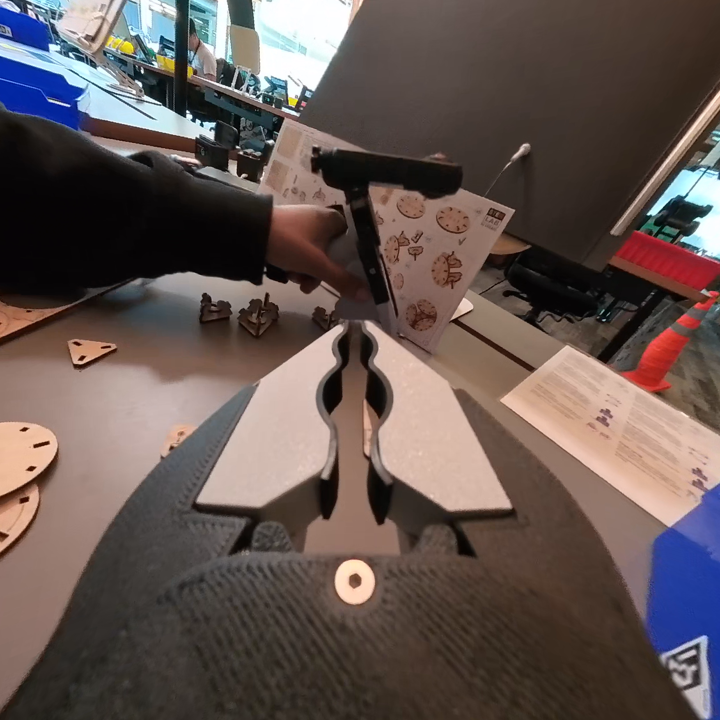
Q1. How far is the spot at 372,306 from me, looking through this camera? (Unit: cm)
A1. Somewhere near 33.4 centimetres.

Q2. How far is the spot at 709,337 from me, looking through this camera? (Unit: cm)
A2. Somewhere near 457.6 centimetres.

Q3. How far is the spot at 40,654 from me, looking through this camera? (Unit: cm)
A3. Somewhere near 12.2 centimetres.

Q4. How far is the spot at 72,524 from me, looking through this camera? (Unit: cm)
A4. Somewhere near 15.5 centimetres.

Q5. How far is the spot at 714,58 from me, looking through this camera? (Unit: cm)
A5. Somewhere near 27.7 centimetres.

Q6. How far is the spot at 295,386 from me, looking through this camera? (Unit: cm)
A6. Somewhere near 9.5 centimetres.

